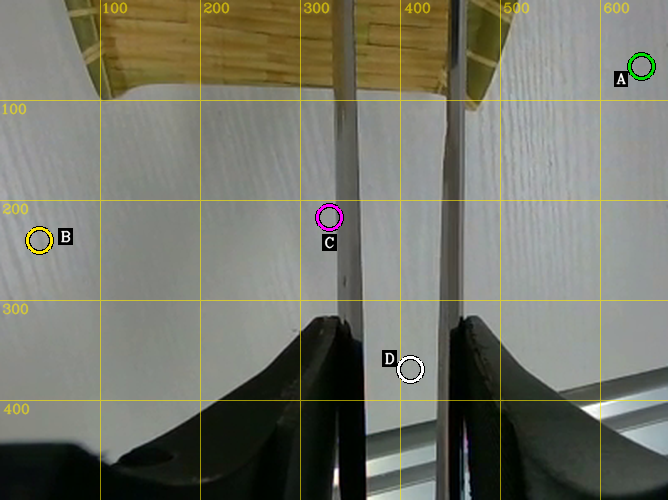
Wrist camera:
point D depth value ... 283mm
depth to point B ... 253mm
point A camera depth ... 251mm
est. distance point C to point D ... 77mm
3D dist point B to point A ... 243mm
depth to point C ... 260mm
